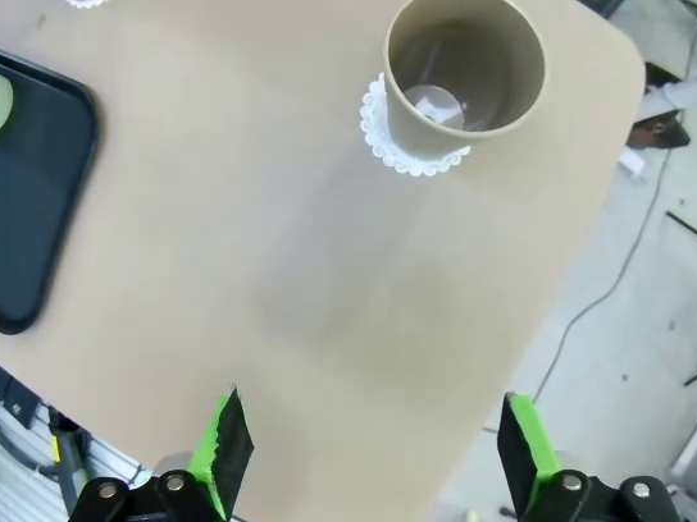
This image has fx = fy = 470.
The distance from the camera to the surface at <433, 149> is 29.0 cm.
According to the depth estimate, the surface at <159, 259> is 38.7 cm from the camera.
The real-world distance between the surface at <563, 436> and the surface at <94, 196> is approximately 141.2 cm.
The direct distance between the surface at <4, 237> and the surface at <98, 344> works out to 15.5 cm.
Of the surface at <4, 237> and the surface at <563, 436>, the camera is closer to the surface at <4, 237>.
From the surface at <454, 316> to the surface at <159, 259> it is 26.0 cm.
